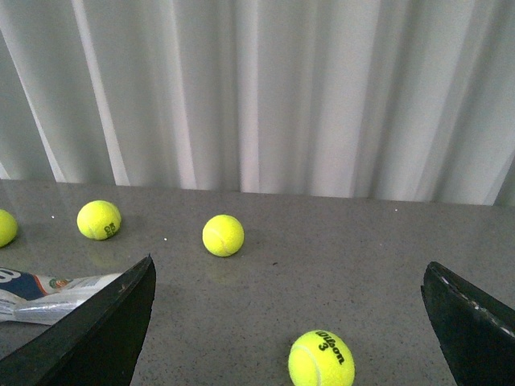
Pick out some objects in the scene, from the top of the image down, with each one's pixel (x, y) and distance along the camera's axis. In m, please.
- yellow tennis ball: [98, 219], 0.532 m
- yellow tennis ball: [8, 223], 0.546 m
- yellow tennis ball: [223, 236], 0.500 m
- plastic snack bag: [24, 297], 0.387 m
- yellow tennis ball: [318, 358], 0.304 m

